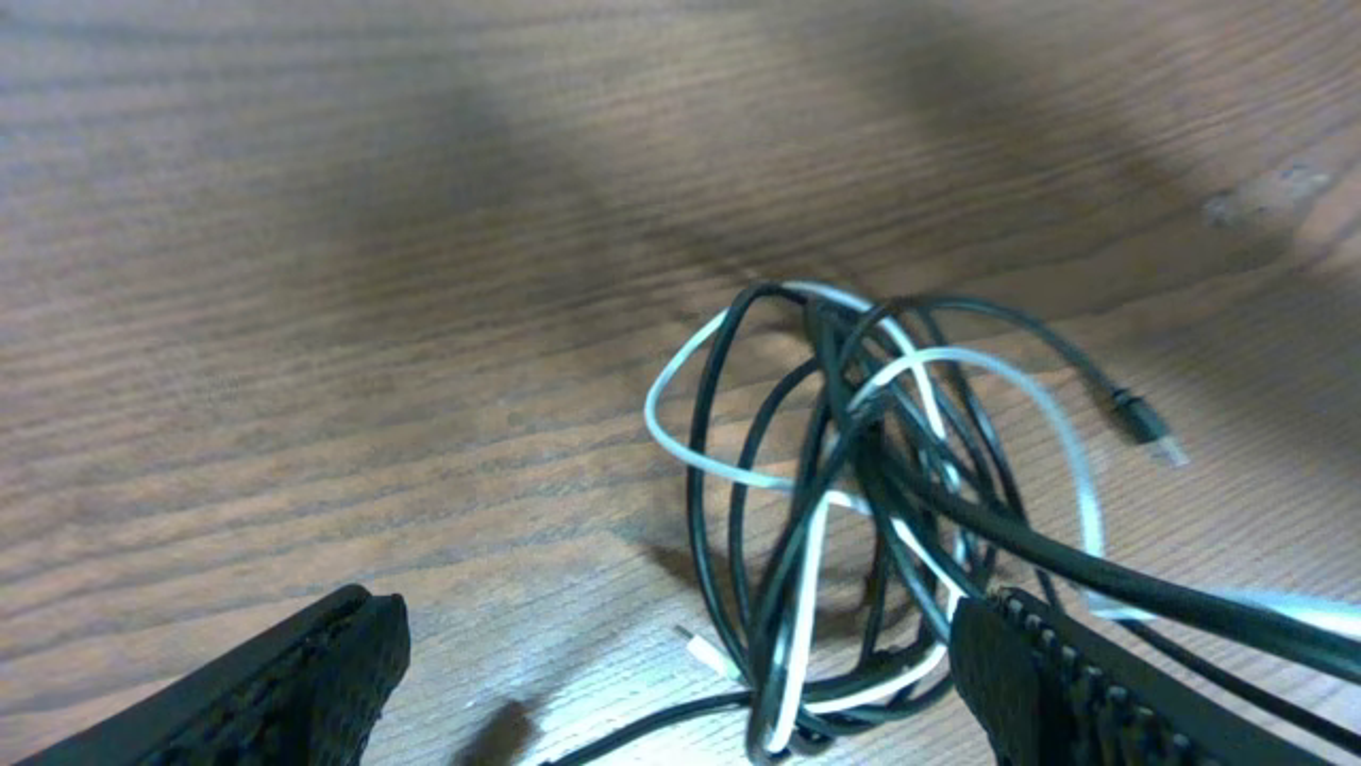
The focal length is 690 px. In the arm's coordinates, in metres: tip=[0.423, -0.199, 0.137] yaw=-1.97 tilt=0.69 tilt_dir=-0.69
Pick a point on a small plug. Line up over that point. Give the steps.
Small plug: pixel (1136, 415)
Where the gripper would land: (581, 565)
Offset right in the image ≈ 0.232 m
Offset up in the image ≈ 0.061 m
Image right, in the arm's axes = (cos(yaw), sin(yaw)) = (cos(-1.97), sin(-1.97)) = (-0.389, -0.921)
Image up, in the arm's axes = (-sin(yaw), cos(yaw)) = (0.921, -0.389)
Move = offset right · image right + offset up · image up = 0.232 · (-0.389, -0.921) + 0.061 · (0.921, -0.389) = (-0.034, -0.237) m
Target = tip + move = (0.423, -0.199) + (-0.034, -0.237) = (0.389, -0.436) m
Length of the move = √((-0.034)² + (-0.237)²) = 0.239 m
Lined up before the move (within 0.02 m)? 0.239 ≥ 0.02, so no
